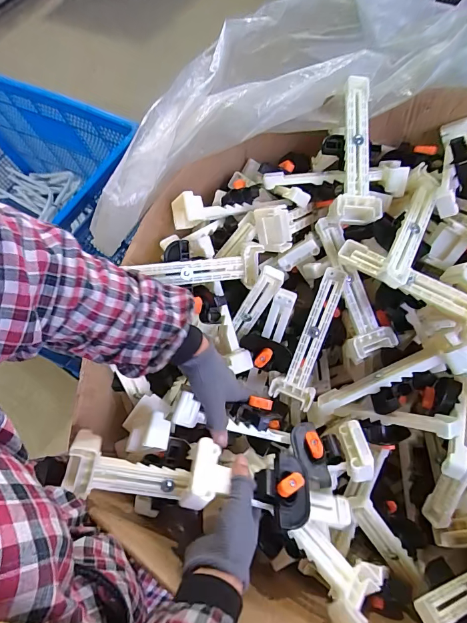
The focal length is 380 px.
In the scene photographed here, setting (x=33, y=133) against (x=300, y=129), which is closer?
(x=300, y=129)

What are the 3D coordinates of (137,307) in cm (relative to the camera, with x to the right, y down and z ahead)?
(-9.5, -0.4, 37.1)

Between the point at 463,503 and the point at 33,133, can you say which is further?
the point at 33,133

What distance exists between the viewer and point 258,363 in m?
0.538

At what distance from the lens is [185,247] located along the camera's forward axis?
519 millimetres

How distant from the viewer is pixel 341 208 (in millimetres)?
505

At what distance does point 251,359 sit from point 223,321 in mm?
69

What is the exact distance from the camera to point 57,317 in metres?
0.321

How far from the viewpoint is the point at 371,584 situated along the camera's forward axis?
41.6 centimetres

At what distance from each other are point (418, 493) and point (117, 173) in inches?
25.03

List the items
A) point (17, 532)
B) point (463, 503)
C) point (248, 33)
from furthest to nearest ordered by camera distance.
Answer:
point (248, 33) > point (463, 503) > point (17, 532)

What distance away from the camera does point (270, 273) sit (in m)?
0.490

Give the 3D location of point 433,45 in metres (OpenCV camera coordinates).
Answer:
(0.286, -0.381, 0.537)

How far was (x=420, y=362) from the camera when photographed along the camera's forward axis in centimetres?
48.0

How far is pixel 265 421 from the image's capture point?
0.457 m

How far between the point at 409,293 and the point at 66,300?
1.303 ft

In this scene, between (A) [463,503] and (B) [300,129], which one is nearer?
(A) [463,503]

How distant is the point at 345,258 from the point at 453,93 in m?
0.309

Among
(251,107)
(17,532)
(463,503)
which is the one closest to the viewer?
(17,532)

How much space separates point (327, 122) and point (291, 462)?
48.1 cm

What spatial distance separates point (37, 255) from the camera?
11.28 inches

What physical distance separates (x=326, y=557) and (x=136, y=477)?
0.227m

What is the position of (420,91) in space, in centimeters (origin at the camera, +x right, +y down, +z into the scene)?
(26.9, -31.6, 53.9)
